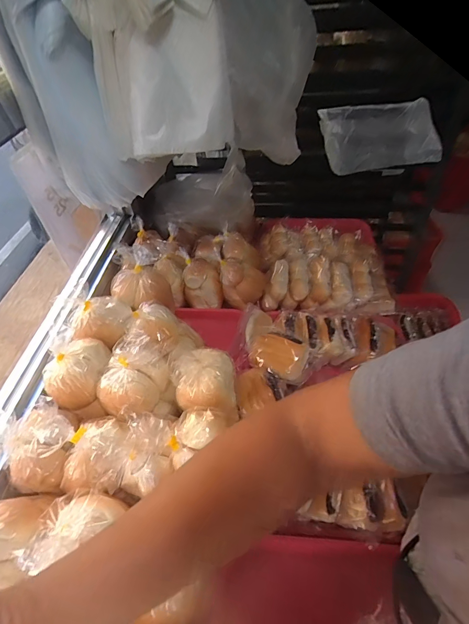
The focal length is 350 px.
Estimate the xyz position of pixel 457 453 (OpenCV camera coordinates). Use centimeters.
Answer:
(13.0, 8.3, 20.3)

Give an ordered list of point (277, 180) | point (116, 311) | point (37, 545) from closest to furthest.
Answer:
1. point (37, 545)
2. point (116, 311)
3. point (277, 180)

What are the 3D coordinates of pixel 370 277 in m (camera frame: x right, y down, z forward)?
(0.300, -0.075, 0.768)

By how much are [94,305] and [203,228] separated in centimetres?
40.2

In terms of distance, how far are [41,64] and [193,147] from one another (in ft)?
0.667

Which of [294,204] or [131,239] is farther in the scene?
[294,204]

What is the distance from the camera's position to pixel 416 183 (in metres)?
1.130

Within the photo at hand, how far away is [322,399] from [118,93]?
1.482 feet

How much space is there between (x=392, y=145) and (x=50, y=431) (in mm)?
867

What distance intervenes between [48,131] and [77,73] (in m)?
0.093

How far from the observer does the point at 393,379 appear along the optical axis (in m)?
0.228

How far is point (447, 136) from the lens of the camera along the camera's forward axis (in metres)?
0.716

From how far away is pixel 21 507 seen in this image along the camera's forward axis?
401 mm

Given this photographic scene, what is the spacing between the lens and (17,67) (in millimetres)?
447

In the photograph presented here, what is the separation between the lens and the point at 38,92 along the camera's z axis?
44.9 centimetres

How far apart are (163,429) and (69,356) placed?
237mm

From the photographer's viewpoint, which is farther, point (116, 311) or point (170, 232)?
point (170, 232)

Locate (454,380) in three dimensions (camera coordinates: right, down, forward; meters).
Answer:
(0.126, 0.039, 0.200)

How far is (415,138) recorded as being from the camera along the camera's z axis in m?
0.770

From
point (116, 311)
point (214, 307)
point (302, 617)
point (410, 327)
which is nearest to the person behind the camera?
point (302, 617)

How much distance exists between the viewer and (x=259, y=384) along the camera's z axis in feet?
1.878

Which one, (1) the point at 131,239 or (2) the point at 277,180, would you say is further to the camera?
(2) the point at 277,180

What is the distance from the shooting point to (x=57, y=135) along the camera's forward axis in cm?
48.5
